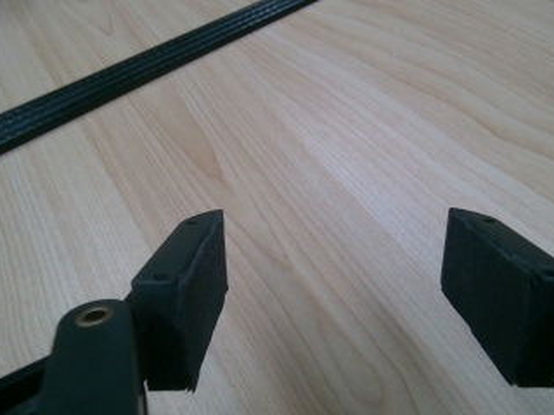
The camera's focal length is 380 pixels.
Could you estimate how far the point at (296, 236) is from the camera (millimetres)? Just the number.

144

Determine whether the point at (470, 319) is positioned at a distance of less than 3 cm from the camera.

no

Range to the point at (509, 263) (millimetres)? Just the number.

69

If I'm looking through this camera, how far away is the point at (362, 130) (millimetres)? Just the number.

168

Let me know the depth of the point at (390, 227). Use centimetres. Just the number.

14.0

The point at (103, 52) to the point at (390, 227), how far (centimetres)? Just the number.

19.5

